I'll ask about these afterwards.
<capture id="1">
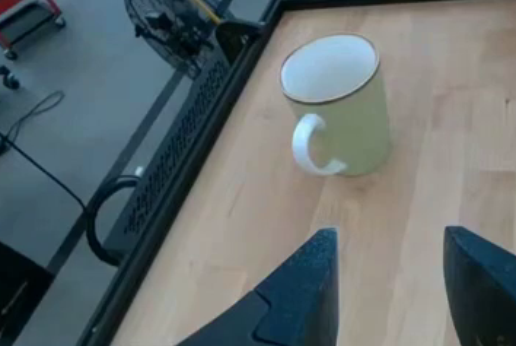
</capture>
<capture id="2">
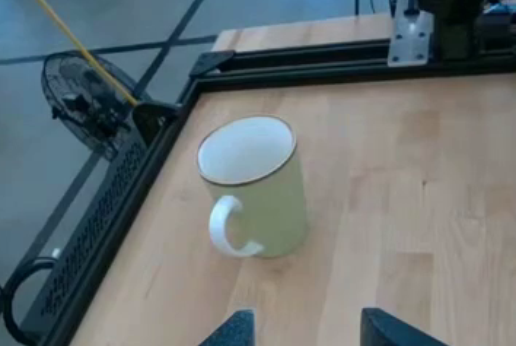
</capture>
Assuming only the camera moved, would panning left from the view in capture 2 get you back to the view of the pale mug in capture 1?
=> Yes
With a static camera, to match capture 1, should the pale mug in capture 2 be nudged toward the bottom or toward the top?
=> Toward the top
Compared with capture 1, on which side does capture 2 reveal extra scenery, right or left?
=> Right
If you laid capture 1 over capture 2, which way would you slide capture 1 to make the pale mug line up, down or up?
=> Down
